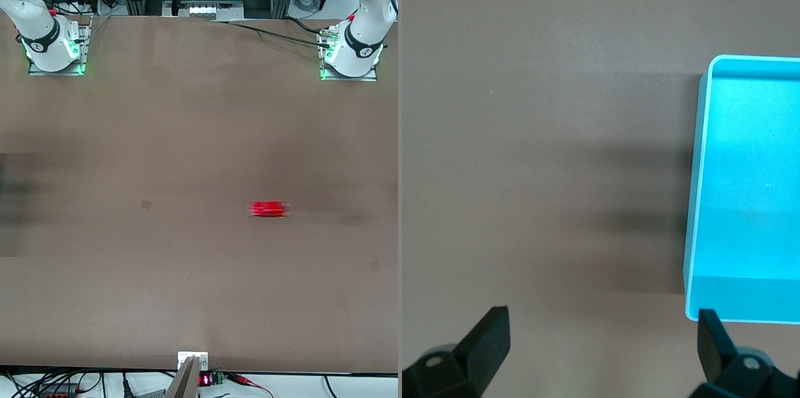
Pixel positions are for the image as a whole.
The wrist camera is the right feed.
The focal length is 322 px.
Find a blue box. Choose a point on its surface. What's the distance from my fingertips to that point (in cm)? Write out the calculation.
Where the fingertips would meet: pixel (606, 316), depth ≈ 16.4 cm
Blue box: pixel (693, 249), depth ≈ 39.4 cm
Ahead = object depth − fingertip depth = 39.4 − 16.4 = 23.0 cm
Right of the fingertips ≈ 9.1 cm
Down from the fingertips ≈ 0.0 cm
Distance = √(ahead² + right² + down²) = √(23.0² + 9.1² + 0.0²) = 24.7 cm
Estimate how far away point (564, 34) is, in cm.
41.8
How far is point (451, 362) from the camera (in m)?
0.107
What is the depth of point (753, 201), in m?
0.475
